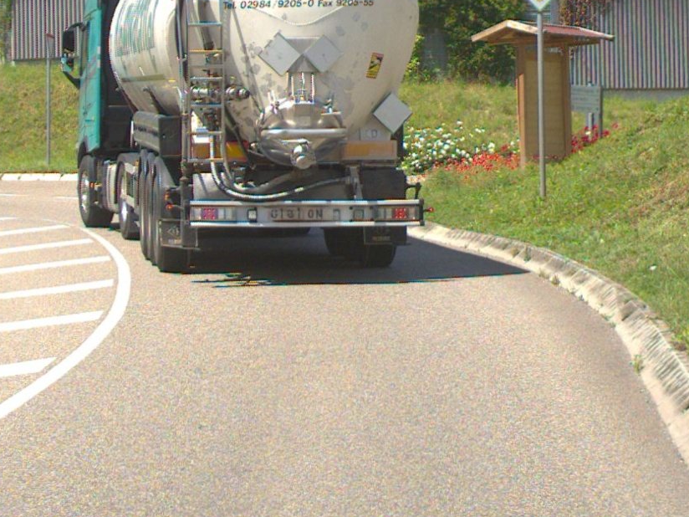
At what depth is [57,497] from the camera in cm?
1247

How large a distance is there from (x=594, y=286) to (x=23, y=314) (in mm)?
5503

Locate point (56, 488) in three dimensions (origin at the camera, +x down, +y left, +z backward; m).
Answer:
(1.02, 1.29, -12.82)

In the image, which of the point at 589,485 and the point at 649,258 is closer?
the point at 589,485

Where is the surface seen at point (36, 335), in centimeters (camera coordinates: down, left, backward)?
(59, 237, -2207)

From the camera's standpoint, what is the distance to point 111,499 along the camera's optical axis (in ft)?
40.9

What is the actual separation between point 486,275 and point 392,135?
208 cm

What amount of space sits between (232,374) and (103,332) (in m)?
3.56

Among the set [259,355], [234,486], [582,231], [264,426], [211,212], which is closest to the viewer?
[234,486]

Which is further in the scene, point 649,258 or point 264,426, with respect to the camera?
point 649,258

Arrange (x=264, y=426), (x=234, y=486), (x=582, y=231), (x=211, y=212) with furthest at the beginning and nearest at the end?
(x=582, y=231), (x=211, y=212), (x=264, y=426), (x=234, y=486)

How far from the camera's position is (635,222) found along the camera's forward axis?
3134cm

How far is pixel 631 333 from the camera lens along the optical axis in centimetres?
2212

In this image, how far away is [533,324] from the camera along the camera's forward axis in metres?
23.2

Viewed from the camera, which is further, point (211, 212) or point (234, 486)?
point (211, 212)

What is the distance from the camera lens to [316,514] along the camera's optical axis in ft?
39.2

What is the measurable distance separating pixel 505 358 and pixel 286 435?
503 cm

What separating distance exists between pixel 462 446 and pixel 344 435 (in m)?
0.76

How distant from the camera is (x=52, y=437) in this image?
15.0 metres

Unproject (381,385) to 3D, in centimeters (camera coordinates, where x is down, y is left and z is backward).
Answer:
(79, -23, -1805)

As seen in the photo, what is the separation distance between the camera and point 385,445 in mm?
14659

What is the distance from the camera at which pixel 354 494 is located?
1266cm

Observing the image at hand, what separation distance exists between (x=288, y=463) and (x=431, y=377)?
474cm
